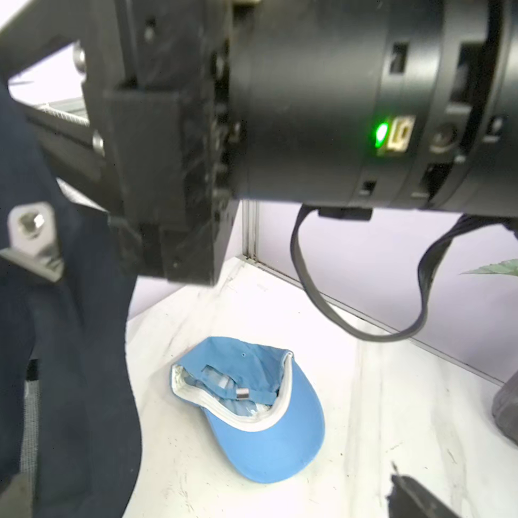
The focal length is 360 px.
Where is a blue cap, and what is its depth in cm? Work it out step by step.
Position in the image: (244, 382)
Edge pixels: (206, 339), (307, 464)
Size in pixels = √((307 − 206)² + (464 − 339)²) = 161 px
Real size ≈ 24.4 cm
Depth = focal length × real size / size in pixels = 360 × 24.4 / 161 = 54.6 cm
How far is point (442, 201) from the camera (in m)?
0.095
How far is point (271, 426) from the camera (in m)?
0.543
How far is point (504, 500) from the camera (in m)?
0.458
